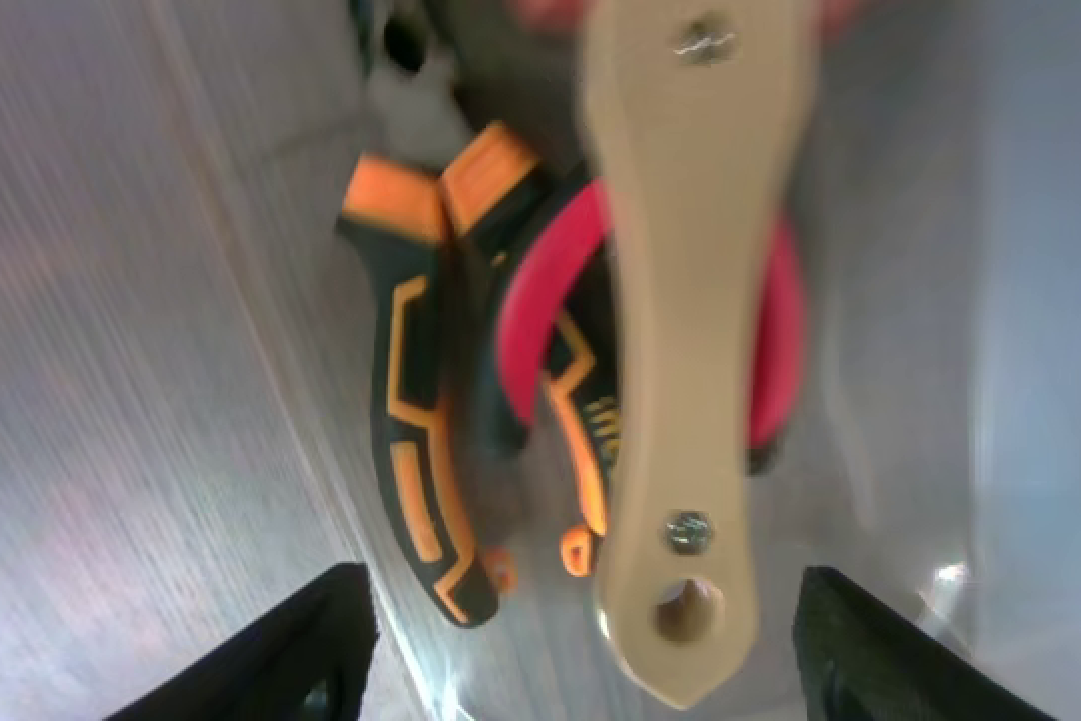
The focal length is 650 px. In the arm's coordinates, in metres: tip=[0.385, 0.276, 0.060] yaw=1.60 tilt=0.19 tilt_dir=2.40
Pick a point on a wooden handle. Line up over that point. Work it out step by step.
Wooden handle: pixel (695, 63)
Where the gripper would land: (540, 422)
Gap right in the picture ~ 0.021 m
Gap up in the picture ~ 0.075 m
Picture right, in the arm's axes = (cos(yaw), sin(yaw)) = (cos(1.60), sin(1.60)) = (-0.029, 1.000)
Picture up, in the arm's axes = (-sin(yaw), cos(yaw)) = (-1.000, -0.029)
Move = gap right * picture right + gap up * picture up = 0.021 * (-0.029, 1.000) + 0.075 * (-1.000, -0.029) = (-0.076, 0.019) m
Target = tip + move = (0.385, 0.276) + (-0.076, 0.019) = (0.309, 0.295) m
Distance to move = sqrt((-0.076)**2 + 0.019**2) = 0.078 m
Lined up before moving (within 0.02 m)? 0.078 >= 0.02, so no
